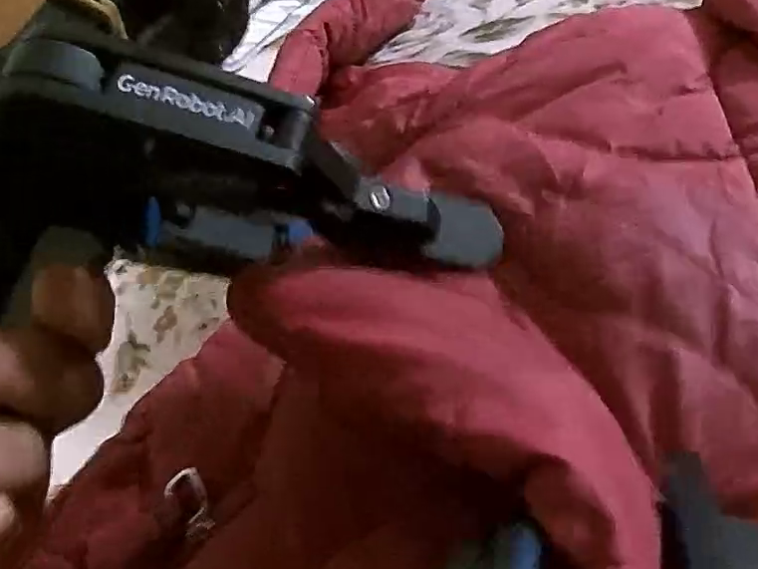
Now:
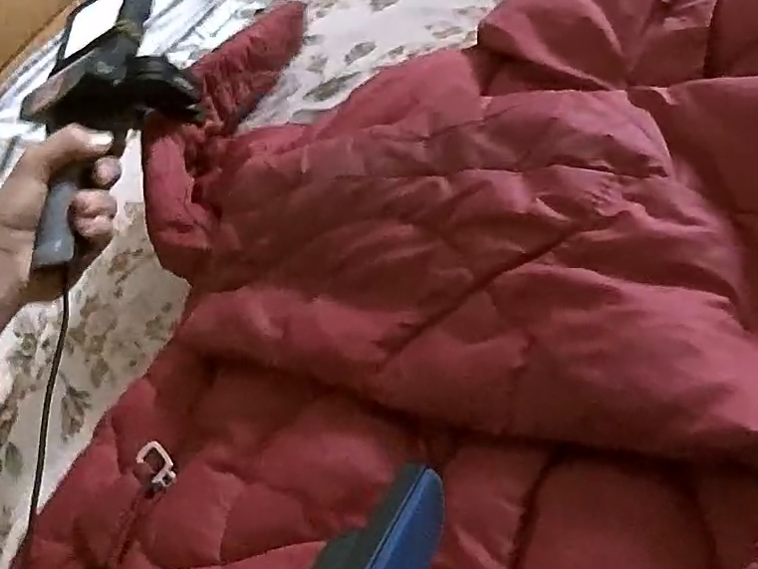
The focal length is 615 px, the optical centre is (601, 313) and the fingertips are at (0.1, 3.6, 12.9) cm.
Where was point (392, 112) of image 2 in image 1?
[585, 71]
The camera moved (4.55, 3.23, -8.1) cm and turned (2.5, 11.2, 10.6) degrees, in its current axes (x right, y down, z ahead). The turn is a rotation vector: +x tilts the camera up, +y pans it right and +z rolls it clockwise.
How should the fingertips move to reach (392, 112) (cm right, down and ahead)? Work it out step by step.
Same point in image 1: (585, 71)
Lens distortion: too large to triangulate
Depth ≈ 31.4 cm
Right of the camera ≈ -11.5 cm
Down from the camera ≈ -11.1 cm
Offset = (right, down, depth) - fingertips = (-11.5, -11.1, 31.4) - (0.1, 3.6, 12.9) = (-11.6, -14.7, 18.5) cm
Between the fingers? no
